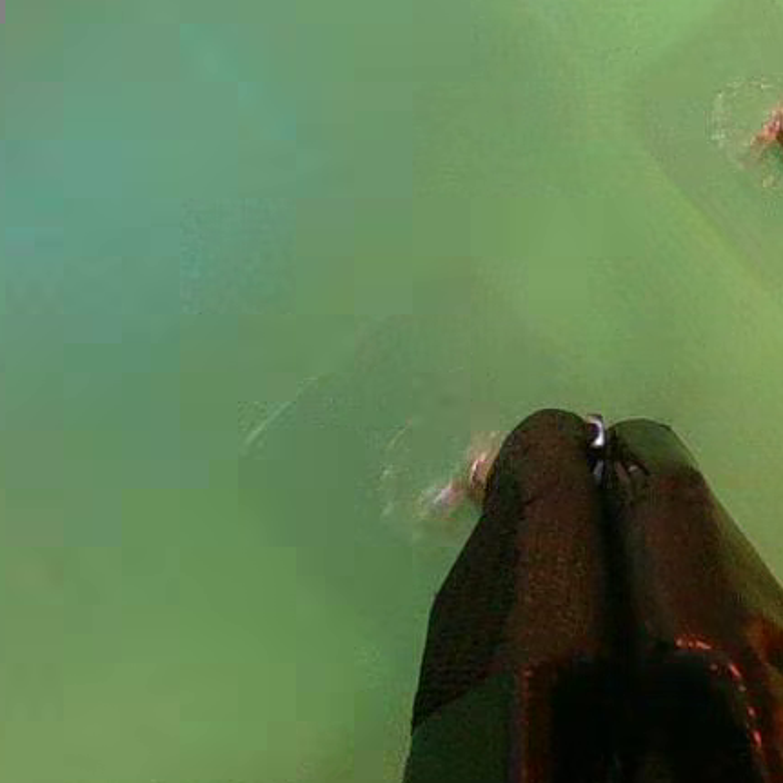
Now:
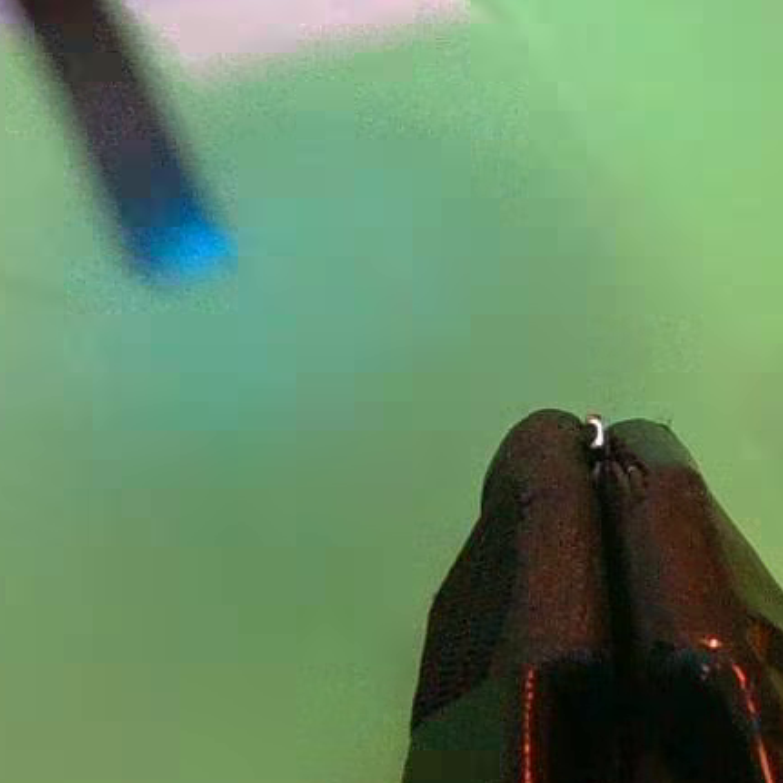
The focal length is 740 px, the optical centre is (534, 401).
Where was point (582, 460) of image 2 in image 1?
on the gripper
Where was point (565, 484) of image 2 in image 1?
on the gripper
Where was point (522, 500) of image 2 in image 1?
on the gripper
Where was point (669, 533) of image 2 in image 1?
on the gripper
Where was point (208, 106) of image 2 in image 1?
out of view
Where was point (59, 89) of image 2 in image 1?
out of view
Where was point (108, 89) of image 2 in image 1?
out of view
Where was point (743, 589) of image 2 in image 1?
on the gripper
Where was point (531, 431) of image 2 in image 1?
on the gripper
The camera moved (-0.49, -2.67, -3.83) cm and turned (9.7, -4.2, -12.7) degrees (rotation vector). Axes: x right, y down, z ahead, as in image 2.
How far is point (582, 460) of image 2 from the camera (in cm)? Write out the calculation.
In image 1: it moves with the camera, so can't triangulate
Depth by eye ≈ 8.4 cm
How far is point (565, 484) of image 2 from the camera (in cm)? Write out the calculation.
In image 1: it moves with the camera, so can't triangulate
Depth by eye ≈ 7.6 cm
